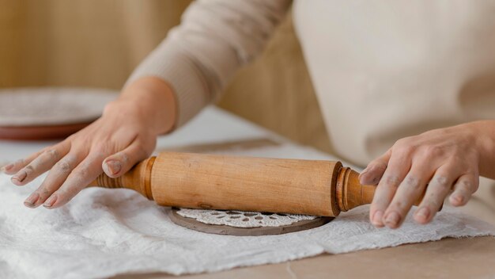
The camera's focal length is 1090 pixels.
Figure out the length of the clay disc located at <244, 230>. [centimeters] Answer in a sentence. Measured along its longest side, the clay disc located at <244, 230> is about 16.2cm.
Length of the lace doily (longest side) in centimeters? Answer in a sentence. End to end, the lace doily spans about 14.3cm.
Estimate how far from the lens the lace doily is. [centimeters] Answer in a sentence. The lace doily has a depth from the camera of 112.8cm.
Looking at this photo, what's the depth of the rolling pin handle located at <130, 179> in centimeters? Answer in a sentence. From where the picture was taken, the rolling pin handle located at <130, 179> is about 120.0cm away.
